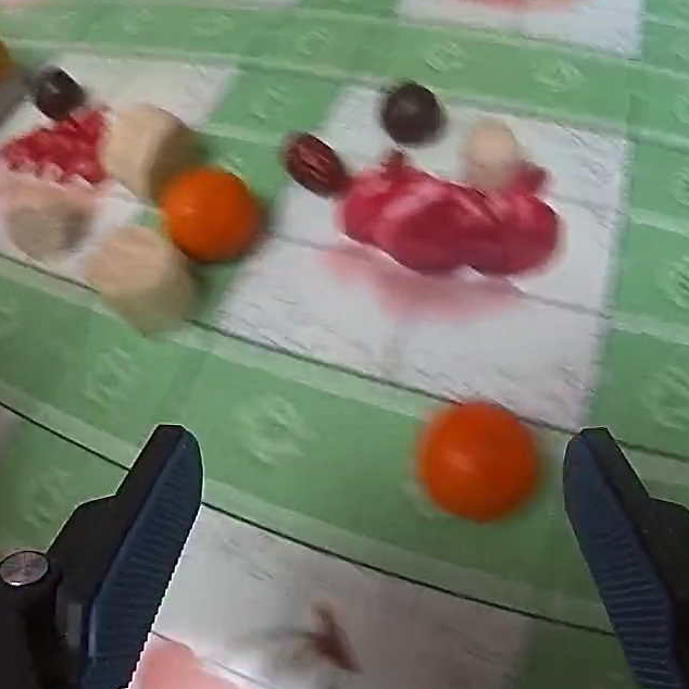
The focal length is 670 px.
Question: If the beige chunk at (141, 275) swapped spots with whatever lies at the centre of the frame, would the beige chunk head right or left?
1: right 2: left
Answer: 1

Question: Swinging the camera to the left, is the beige chunk lost from view earlier or later than the middle of the current shot?
1: earlier 2: later
Answer: 2

Question: Turn the image a quarter turn counterclockwise. Which of the beige chunk or the dark round fruit at (413, 117) would then be further left?
1: the beige chunk 2: the dark round fruit
Answer: 2

